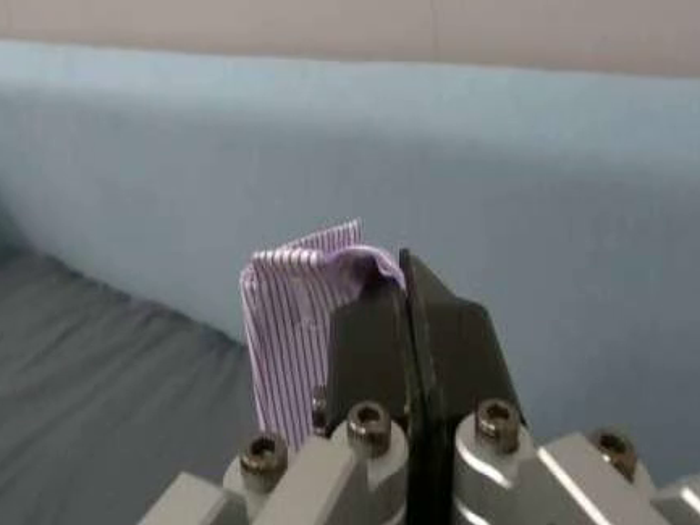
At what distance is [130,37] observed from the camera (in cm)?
99.8

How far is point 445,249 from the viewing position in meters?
0.668

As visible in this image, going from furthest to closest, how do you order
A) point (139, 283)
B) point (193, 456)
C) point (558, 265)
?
point (139, 283) → point (193, 456) → point (558, 265)

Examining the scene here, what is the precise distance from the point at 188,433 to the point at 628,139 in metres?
0.679

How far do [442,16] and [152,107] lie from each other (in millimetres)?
478

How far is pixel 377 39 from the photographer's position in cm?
74.1

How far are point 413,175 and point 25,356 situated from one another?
81.7 cm

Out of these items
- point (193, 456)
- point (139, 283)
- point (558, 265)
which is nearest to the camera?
point (558, 265)

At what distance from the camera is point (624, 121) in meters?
0.539

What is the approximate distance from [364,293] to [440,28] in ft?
1.988

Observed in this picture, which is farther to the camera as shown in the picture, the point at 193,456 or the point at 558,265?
the point at 193,456

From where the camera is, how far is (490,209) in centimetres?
61.1

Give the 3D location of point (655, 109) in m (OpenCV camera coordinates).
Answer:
(0.307, -0.115, 0.533)

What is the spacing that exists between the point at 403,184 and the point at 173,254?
1.735 feet

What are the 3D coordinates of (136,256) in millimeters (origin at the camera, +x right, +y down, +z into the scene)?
(-435, -10, 1073)

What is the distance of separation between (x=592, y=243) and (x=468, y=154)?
0.499 ft

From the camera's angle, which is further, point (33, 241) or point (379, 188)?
point (33, 241)

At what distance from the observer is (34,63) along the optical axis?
1049 millimetres

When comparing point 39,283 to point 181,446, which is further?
point 39,283

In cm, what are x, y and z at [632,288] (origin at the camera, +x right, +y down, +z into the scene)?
(30.2, 2.1, 56.1)

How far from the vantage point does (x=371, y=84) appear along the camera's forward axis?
27.29 inches

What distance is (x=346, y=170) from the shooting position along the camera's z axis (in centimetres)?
70.0

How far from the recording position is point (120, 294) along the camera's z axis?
113.2cm
